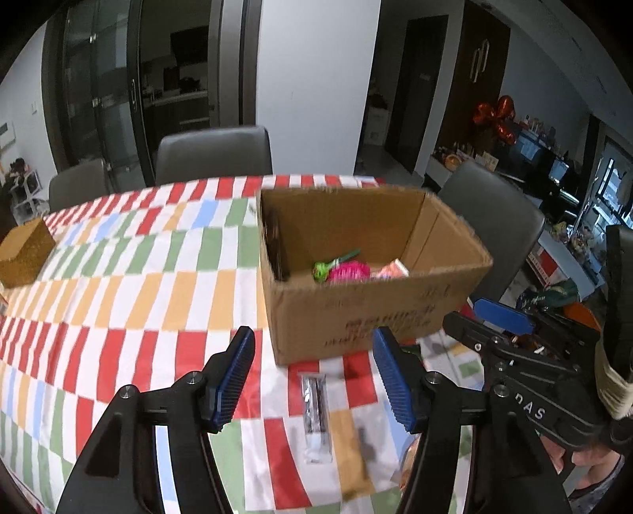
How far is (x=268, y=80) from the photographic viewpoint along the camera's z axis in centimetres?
94.2

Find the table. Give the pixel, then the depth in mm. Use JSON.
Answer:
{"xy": [130, 284], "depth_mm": 323}

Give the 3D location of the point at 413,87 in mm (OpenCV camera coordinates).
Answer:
(1255, -2288, 2236)

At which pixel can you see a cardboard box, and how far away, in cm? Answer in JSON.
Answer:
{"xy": [368, 312], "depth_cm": 20.7}

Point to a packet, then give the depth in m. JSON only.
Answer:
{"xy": [394, 269], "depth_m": 0.354}

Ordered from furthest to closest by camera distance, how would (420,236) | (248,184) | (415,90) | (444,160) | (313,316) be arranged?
(415,90)
(444,160)
(248,184)
(420,236)
(313,316)

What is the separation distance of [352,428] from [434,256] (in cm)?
24.5

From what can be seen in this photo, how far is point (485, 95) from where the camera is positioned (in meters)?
1.489

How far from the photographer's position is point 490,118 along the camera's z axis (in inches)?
62.29

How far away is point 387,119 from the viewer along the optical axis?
2848mm

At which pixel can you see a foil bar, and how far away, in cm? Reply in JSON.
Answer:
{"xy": [315, 411], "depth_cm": 22.3}

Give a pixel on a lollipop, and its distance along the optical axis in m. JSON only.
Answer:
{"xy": [322, 269], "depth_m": 0.341}

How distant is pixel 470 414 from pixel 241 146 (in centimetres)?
75.9

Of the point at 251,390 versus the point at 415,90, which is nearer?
the point at 251,390

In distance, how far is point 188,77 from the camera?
7.198 ft

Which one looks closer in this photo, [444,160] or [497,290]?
[497,290]

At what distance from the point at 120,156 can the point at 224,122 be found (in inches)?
30.55

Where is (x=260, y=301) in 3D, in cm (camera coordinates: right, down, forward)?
(-7.3, 4.6, 33.2)

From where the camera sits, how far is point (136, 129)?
1011 mm

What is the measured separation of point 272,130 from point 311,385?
1.290 meters

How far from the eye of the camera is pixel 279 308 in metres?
0.177

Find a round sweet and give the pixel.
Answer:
(349, 273)

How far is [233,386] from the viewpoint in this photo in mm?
84
